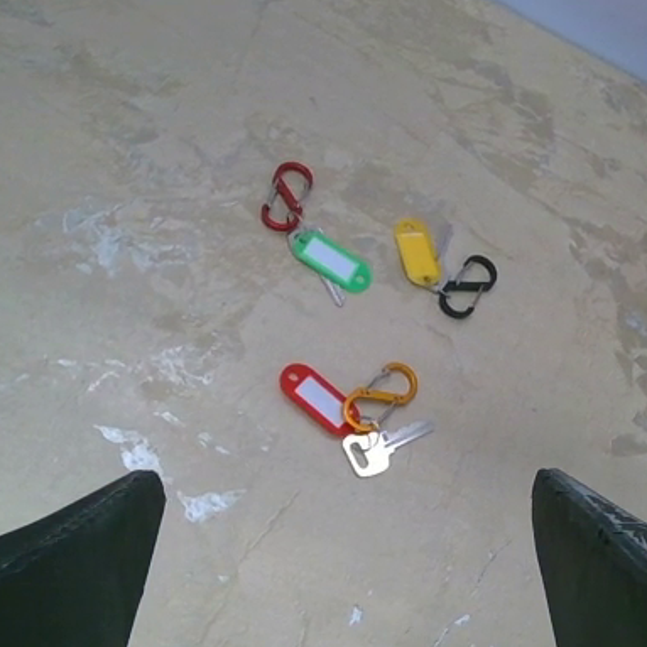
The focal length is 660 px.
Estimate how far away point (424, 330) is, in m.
0.382
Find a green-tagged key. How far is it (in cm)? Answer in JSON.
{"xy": [337, 264], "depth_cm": 37.9}
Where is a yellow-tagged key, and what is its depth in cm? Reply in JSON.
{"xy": [413, 233], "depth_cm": 40.4}
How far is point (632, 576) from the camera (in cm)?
9.1
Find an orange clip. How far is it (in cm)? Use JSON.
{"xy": [367, 394], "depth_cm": 34.9}
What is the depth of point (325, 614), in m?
0.305
